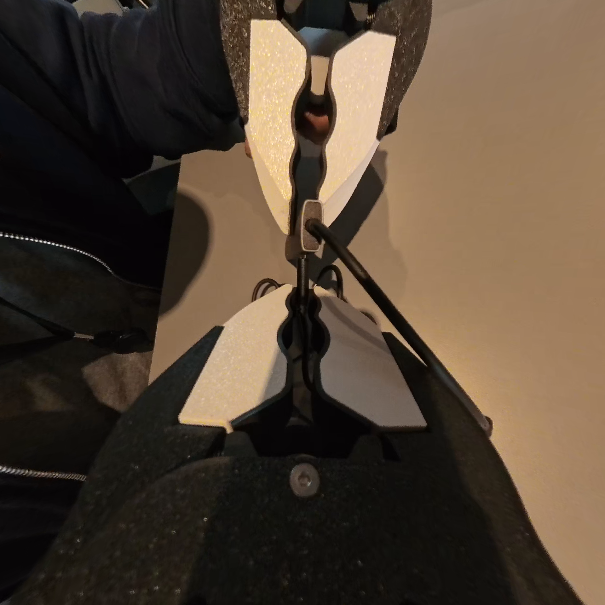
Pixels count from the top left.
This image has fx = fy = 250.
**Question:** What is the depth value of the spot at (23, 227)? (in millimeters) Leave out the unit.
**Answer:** 193

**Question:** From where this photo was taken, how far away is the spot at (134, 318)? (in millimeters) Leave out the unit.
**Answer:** 269

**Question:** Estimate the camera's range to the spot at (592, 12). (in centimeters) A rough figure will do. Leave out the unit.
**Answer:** 22

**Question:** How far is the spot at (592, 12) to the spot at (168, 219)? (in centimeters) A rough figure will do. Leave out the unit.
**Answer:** 51

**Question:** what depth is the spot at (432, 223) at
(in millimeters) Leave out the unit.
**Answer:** 206

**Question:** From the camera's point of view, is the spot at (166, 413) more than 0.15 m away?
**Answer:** Nope

